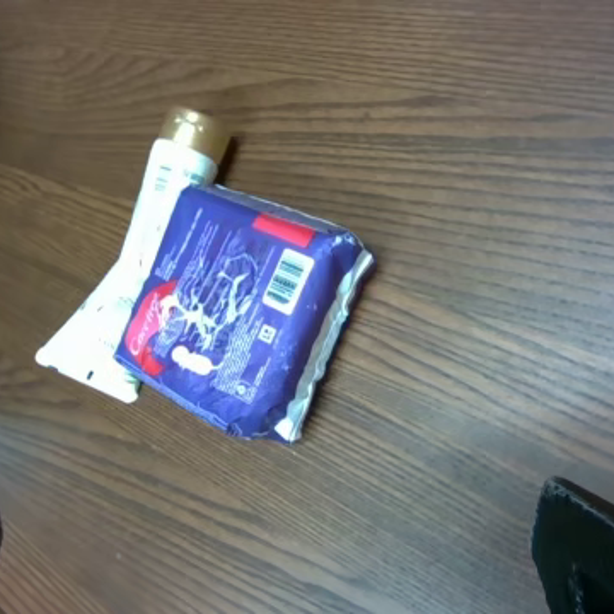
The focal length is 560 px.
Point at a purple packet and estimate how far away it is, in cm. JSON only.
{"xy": [239, 314], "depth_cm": 31.2}
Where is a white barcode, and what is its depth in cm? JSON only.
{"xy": [295, 263], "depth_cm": 30.0}
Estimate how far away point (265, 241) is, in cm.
31.1
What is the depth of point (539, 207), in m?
0.300
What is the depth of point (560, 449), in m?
0.277
